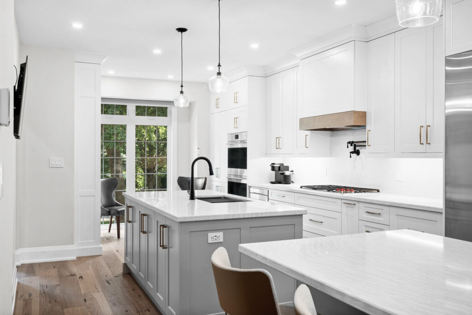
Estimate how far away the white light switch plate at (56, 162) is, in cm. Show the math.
Opposite edges: (49, 162), (63, 162)
True span ≈ 18.0 cm
Span in pixels = 63 − 49 = 14 px
Focal length ≈ 390 px
Depth = focal length × true span / span in pixels = 390 × 18.0 / 14 = 501.4 cm
